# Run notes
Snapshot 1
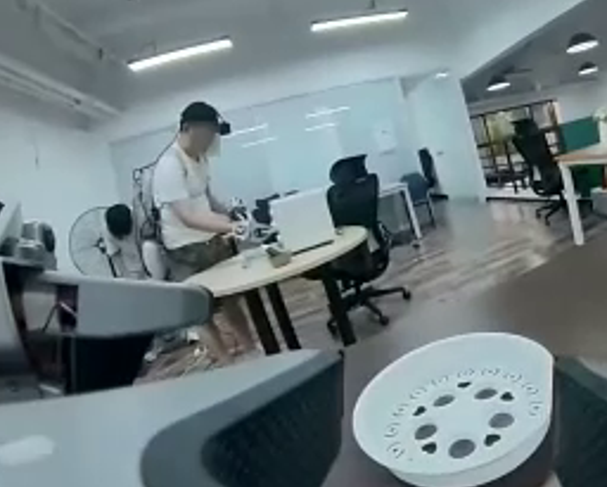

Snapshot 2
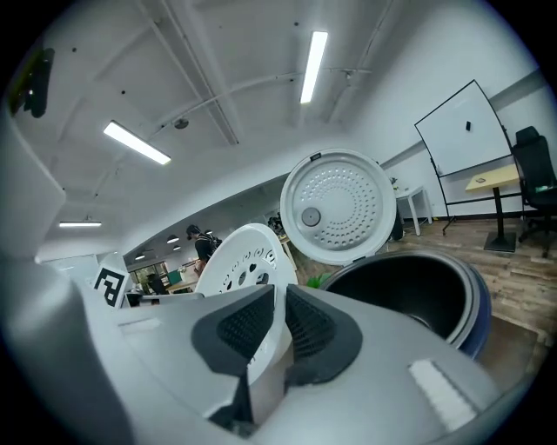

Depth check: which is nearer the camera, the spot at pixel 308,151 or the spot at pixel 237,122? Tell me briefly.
Should be the spot at pixel 237,122.

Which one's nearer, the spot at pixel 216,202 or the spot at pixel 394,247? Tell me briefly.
Looks like the spot at pixel 394,247.

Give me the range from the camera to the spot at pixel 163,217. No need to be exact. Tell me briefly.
284 cm or so.

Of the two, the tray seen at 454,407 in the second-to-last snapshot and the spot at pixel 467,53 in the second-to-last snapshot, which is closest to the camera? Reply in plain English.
Going with the tray seen at 454,407 in the second-to-last snapshot.

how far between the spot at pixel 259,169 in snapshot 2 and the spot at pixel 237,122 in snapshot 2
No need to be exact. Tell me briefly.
Somewhere around 113 cm.

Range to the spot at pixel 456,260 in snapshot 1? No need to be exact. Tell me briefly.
Looks like 311 cm.

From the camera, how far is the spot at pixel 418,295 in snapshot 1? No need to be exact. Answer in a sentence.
Its depth is about 268 cm.

